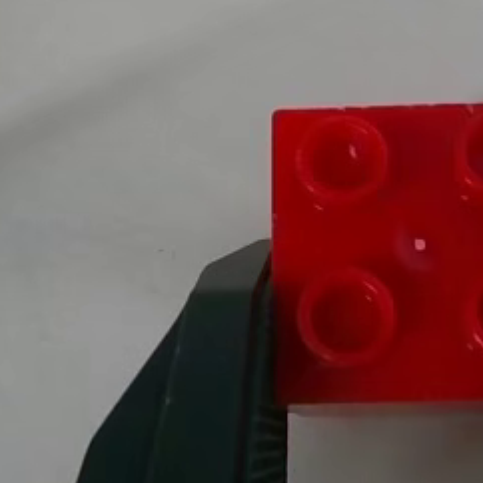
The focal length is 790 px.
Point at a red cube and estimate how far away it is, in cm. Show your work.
Position in the image: (424, 258)
Opposite edges: (424, 104), (432, 403)
Span in the image = √((432 − 424)² + (403 − 104)²) = 299 px
Real span ≈ 3.0 cm
Distance = focal length × real span / span in the image = 790 × 3.0 / 299 = 7.9 cm
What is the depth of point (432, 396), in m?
0.074
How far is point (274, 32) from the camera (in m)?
0.122
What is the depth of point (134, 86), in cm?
12.1
